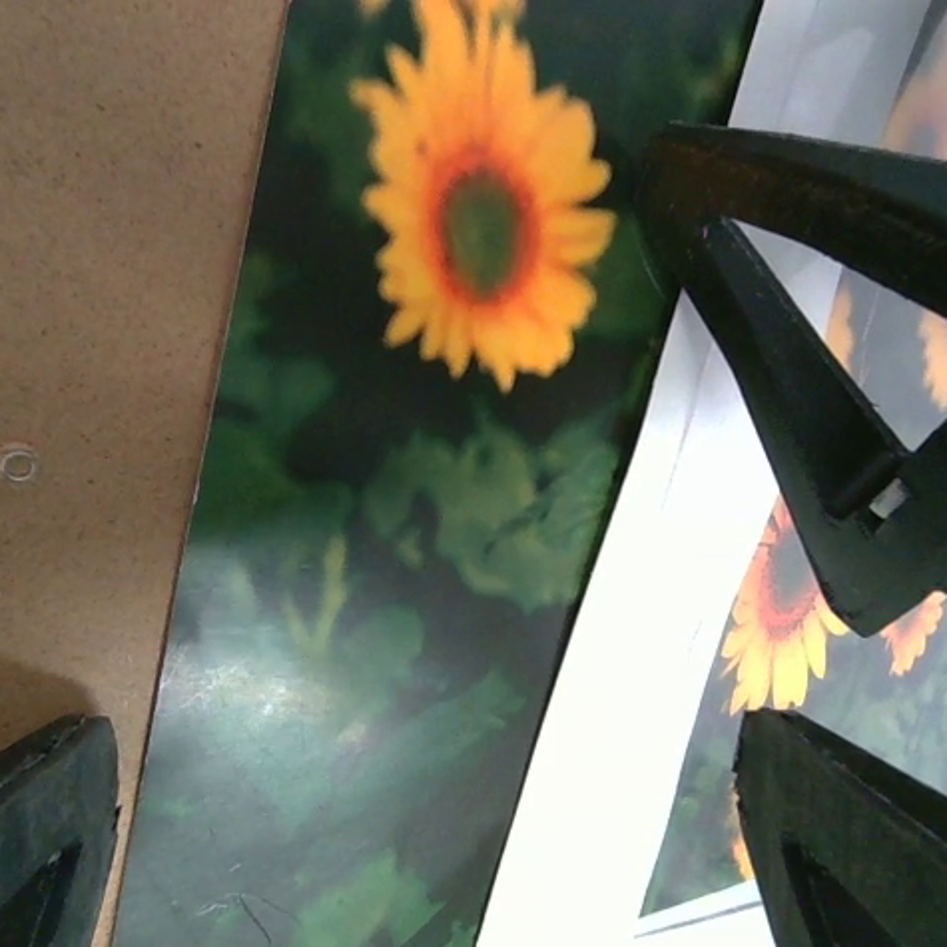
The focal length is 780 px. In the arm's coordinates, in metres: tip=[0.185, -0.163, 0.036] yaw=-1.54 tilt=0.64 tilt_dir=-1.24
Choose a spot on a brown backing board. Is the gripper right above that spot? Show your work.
Brown backing board: at (90, 160)
Going straight down, the gripper lands at: (330, 675)
Error right in the picture ≈ -0.025 m
Error up in the picture ≈ 0.070 m
Picture right, in the arm's axes = (cos(yaw), sin(yaw)) = (cos(-1.54), sin(-1.54)) = (0.031, -1.000)
Picture up, in the arm's axes = (-sin(yaw), cos(yaw)) = (1.000, 0.031)
Move = error right × picture right + error up × picture up = -0.025 × (0.031, -1.000) + 0.070 × (1.000, 0.031) = (0.069, 0.027) m
Goal = tip + move = (0.185, -0.163) + (0.069, 0.027) = (0.254, -0.136) m
Distance to move = √(0.069² + 0.027²) = 0.074 m
Lined up (within 0.02 m)? 0.074 ≥ 0.02, so no
